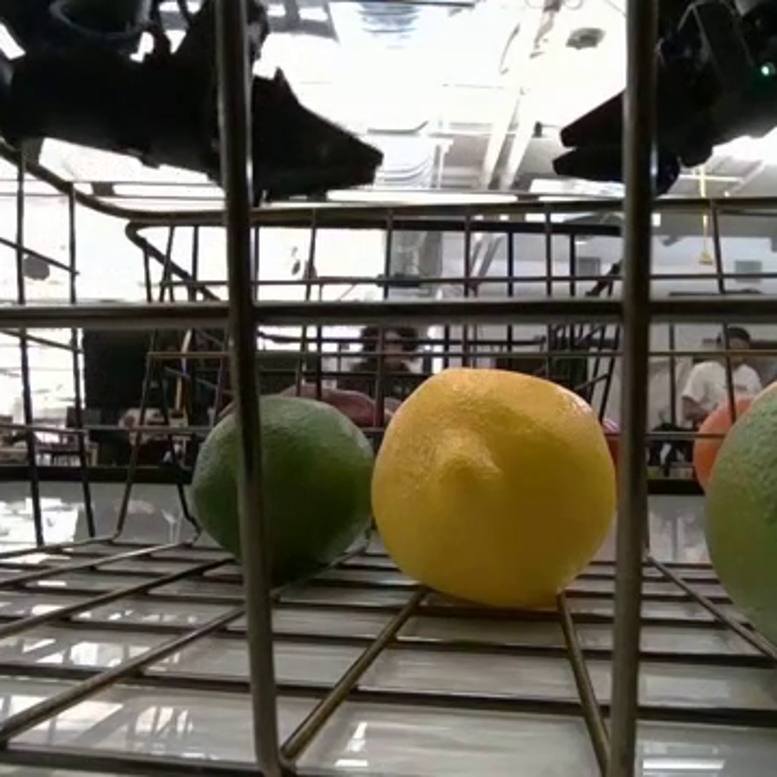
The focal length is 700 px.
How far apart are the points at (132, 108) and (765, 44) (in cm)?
39.6
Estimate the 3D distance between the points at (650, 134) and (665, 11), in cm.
9.5
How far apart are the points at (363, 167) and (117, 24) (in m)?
0.171
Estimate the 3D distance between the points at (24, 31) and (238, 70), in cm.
16.0
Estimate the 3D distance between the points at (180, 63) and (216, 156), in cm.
8.3
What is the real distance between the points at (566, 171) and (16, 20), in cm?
35.6
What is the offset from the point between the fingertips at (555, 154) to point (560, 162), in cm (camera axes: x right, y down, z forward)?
0.8, -0.2, 2.5
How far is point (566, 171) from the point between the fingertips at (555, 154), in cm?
2.8
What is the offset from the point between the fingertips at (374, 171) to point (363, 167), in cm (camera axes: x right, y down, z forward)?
-0.5, 0.7, -3.0
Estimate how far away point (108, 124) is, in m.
0.406
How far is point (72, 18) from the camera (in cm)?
41.0
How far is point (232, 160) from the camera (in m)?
0.371
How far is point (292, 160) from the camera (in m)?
0.406
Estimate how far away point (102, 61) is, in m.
0.404
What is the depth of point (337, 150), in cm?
41.8
